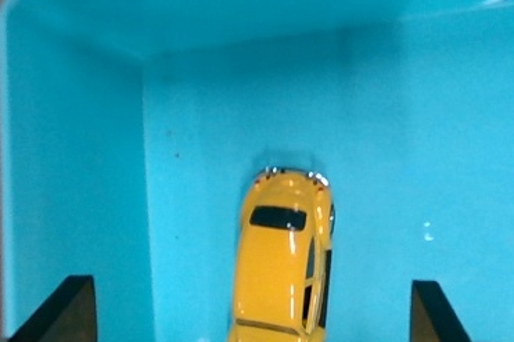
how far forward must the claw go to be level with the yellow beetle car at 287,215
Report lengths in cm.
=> about 9.6 cm
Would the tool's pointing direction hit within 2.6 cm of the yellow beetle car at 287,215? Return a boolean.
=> true
